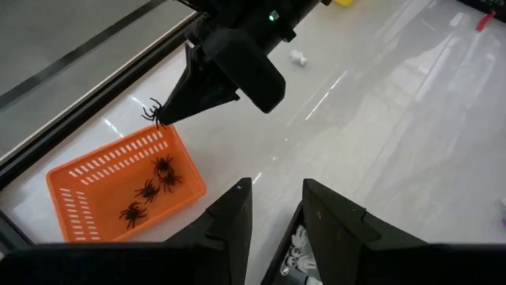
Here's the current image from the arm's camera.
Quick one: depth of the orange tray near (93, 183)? Looking through the camera, the orange tray near (93, 183) is about 33.5 cm away.
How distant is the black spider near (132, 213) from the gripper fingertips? The separation between the fingertips and the black spider near (132, 213) measures 28.5 cm.
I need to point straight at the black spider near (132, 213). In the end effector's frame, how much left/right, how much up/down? Aligning the claw with the black spider near (132, 213) in the gripper's frame takes 16.9 cm left and 14.0 cm down.
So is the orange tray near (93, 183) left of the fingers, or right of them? To bring the tool in line with the orange tray near (93, 183), nudge it left.
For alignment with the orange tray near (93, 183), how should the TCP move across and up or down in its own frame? The sideways and vertical offset from the gripper's axis to the orange tray near (93, 183) is 22.4 cm left and 10.6 cm down.
